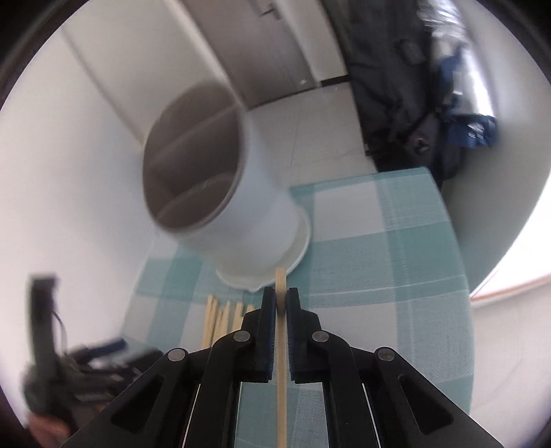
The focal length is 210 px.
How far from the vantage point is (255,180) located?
0.443ft

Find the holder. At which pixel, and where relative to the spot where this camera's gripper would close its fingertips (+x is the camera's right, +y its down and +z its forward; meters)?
(220,193), offset (-0.038, -0.064, -0.006)

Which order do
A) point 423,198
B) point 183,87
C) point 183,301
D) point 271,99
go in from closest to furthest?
point 423,198
point 183,301
point 183,87
point 271,99

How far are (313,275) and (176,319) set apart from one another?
0.553 feet

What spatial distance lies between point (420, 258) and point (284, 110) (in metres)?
1.914

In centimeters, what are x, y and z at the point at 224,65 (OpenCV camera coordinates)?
(-61.7, -185.9, 165.0)

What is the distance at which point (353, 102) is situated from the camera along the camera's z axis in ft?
4.279

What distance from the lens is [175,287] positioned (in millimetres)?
251

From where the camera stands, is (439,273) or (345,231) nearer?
(439,273)

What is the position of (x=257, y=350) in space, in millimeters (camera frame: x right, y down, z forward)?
(-9, 42, 72)

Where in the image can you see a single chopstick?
(281,379)

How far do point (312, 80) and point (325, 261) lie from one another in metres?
2.306

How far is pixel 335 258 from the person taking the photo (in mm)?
191

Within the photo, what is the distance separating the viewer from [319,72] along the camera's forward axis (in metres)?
1.654

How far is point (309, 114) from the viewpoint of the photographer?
1.409m

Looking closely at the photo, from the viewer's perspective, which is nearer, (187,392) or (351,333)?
(187,392)

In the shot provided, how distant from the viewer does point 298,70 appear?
1666mm

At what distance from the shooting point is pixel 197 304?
0.727ft

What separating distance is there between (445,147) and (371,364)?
0.315 meters
